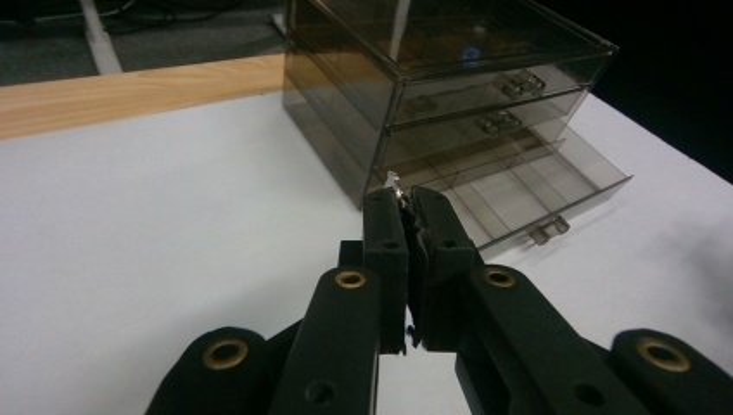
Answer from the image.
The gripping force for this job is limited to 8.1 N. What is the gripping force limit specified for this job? 8.1 N
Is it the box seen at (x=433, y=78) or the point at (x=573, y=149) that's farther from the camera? point at (x=573, y=149)
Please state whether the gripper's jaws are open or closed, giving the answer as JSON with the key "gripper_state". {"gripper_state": "closed"}
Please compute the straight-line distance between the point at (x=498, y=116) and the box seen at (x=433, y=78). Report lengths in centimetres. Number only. 9.3
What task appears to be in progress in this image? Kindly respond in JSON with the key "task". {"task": "placing a small item into the open drawer of a transparent organizer"}
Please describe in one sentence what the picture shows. A black robotic gripper is positioned over a white surface in front of a smoky, transparent set of drawers whose bottom drawer is pulled out.
